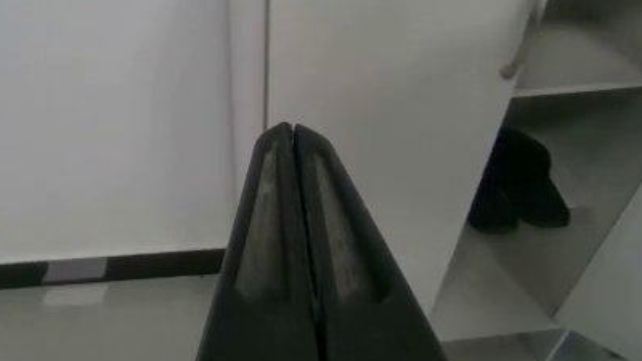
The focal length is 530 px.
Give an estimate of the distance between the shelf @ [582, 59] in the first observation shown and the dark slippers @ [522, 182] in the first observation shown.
My estimate is 19.9 centimetres.
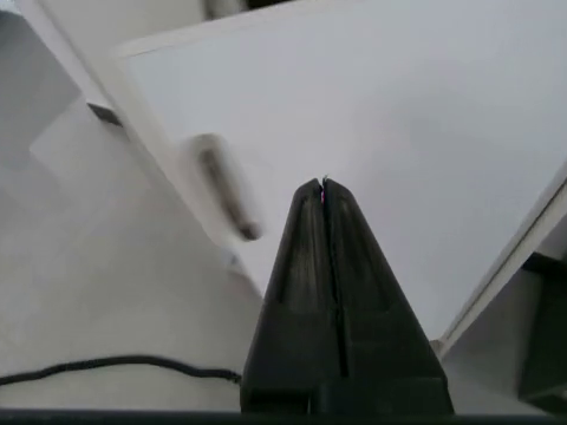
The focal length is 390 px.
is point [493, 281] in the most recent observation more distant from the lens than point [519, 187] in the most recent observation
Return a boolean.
True
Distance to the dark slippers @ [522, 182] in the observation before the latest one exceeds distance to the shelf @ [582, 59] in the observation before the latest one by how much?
Just about 12.5 centimetres.
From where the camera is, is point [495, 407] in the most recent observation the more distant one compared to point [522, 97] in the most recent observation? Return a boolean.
True
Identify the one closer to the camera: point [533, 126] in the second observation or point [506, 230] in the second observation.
Point [533, 126] in the second observation, I think.
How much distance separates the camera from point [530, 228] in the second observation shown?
38.0 centimetres.
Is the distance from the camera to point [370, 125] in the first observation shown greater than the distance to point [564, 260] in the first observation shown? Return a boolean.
False
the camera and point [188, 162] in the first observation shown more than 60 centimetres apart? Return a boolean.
True
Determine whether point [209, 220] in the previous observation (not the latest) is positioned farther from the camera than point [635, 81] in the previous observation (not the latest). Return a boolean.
True
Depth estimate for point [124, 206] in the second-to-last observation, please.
92.5 centimetres or so.
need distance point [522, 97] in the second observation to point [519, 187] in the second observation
Around 10.2 centimetres.
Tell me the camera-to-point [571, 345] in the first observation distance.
Close to 106.8 centimetres.
